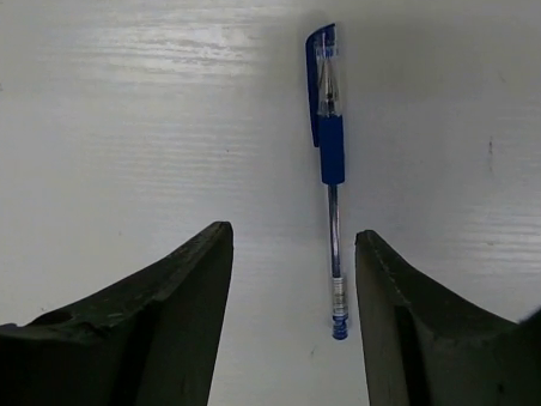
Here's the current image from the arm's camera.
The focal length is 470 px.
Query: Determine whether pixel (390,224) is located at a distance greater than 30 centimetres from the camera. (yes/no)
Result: No.
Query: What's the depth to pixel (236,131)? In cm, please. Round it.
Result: 21 centimetres.
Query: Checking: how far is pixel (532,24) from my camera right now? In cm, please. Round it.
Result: 17 centimetres.
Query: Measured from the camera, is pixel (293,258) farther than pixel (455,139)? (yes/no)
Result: Yes.
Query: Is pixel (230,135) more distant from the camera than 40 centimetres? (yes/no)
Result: No.
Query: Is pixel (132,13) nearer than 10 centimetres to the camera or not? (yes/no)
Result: No.
